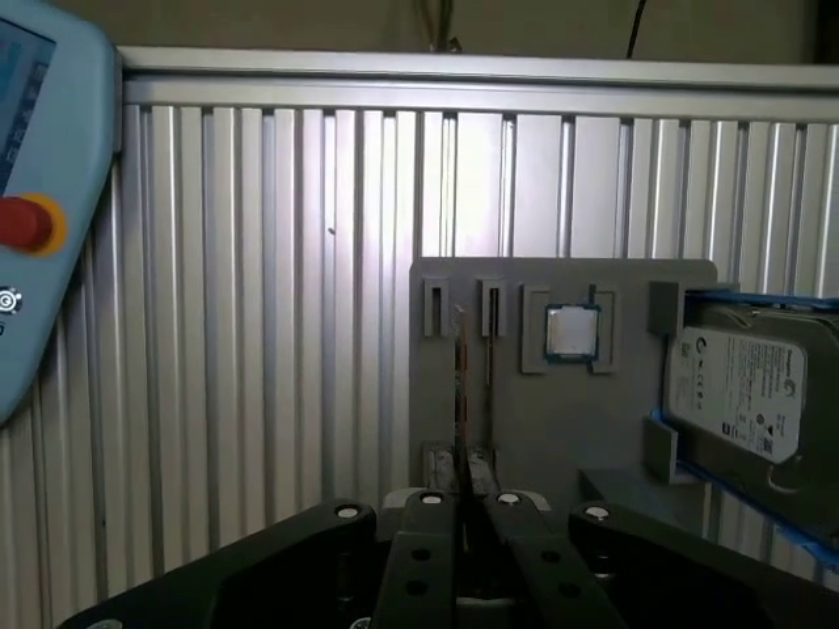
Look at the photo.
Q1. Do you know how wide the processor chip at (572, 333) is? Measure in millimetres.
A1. 33 millimetres

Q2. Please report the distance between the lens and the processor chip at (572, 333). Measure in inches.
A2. 13.0 inches

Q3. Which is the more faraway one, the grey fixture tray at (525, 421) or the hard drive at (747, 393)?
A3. the grey fixture tray

